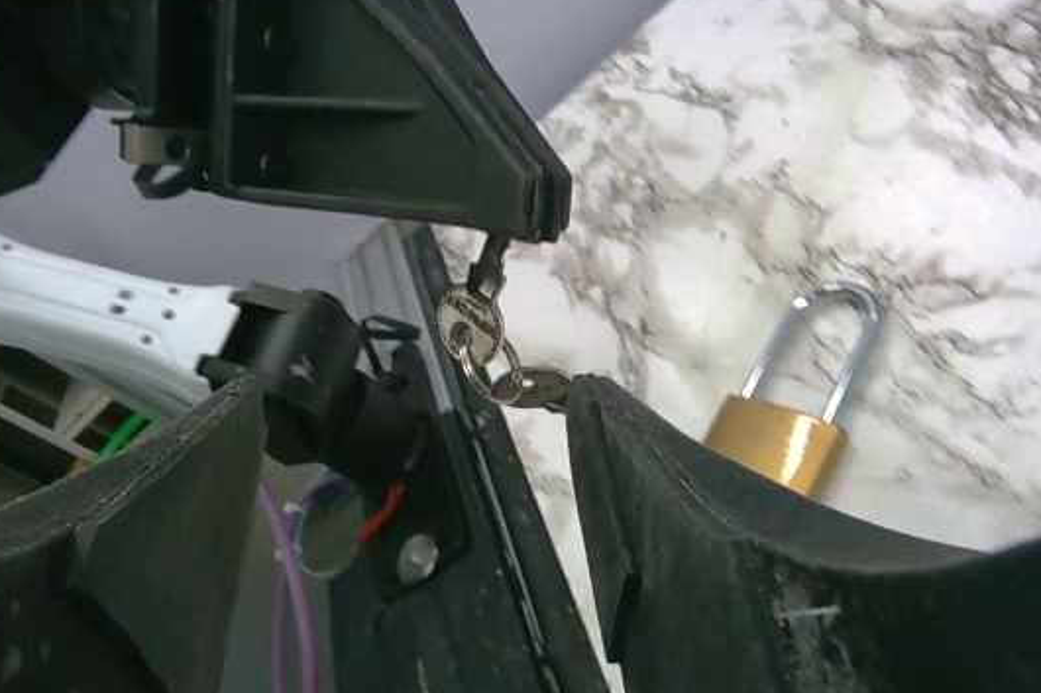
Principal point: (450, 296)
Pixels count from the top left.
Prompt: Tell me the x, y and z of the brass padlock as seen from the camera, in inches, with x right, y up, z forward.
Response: (5.5, -2.5, 12.5)

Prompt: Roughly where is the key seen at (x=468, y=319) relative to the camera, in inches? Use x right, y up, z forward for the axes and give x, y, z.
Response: (0.2, -0.2, 6.7)

